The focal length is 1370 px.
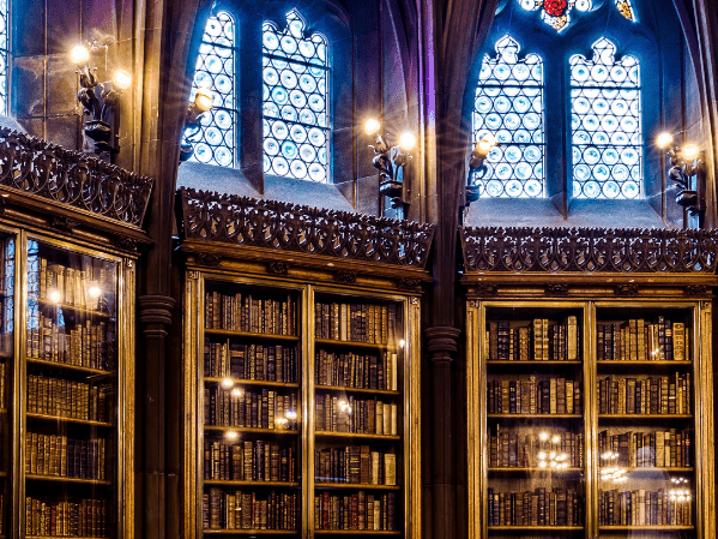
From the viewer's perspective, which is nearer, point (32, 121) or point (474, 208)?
point (32, 121)

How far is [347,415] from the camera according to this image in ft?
24.5

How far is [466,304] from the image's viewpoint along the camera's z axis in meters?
7.84

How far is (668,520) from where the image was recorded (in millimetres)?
7765

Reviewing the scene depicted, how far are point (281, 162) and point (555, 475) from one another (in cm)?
245

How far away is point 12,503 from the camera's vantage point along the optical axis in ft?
19.8

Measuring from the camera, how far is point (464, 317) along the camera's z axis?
7.83 m

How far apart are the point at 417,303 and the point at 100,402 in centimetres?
199

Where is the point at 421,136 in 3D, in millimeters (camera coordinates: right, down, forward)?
(356, -749, 7943)

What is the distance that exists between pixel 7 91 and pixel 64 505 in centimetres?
218

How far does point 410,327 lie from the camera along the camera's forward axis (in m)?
7.68

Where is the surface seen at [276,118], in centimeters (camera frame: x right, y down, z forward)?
(-49, -88, 822)

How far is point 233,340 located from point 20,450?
1.47m

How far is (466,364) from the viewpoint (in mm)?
7778

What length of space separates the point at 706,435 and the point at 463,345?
1.50 m

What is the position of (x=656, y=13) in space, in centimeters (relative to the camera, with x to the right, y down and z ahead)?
(189, -160, 890)

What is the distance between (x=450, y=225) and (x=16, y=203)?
2.63 m

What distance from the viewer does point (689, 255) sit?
26.2 ft

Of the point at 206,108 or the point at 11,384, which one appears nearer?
the point at 11,384

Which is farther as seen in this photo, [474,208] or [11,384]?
[474,208]

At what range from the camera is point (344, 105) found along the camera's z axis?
8415 millimetres
